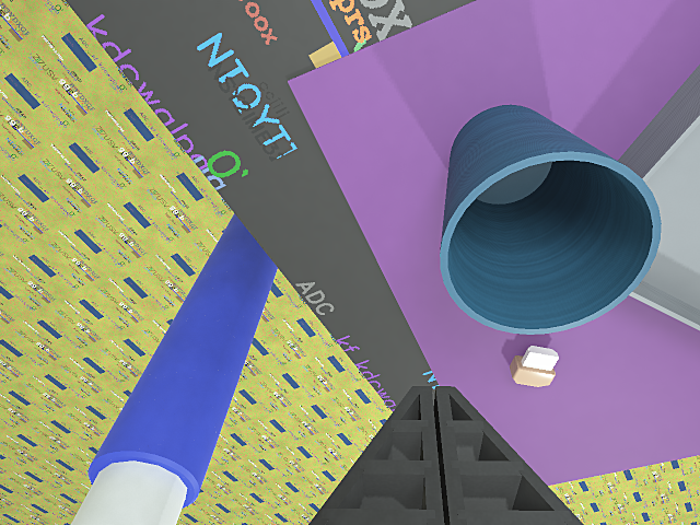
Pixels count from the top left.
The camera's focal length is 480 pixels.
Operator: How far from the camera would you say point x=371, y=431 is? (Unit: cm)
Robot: The range from the camera to point x=371, y=431 is 177.2 centimeters.
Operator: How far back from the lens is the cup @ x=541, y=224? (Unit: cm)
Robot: Looking through the camera, the cup @ x=541, y=224 is about 23.9 centimeters away.
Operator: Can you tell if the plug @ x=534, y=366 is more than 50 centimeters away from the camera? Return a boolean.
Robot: false
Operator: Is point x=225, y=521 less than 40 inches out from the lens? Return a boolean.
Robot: false
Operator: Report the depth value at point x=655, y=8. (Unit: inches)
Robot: The z-distance from the camera to point x=655, y=8 is 8.1 inches.
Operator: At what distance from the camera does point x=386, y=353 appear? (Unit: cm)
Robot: The distance from the camera to point x=386, y=353 is 34.4 centimeters.
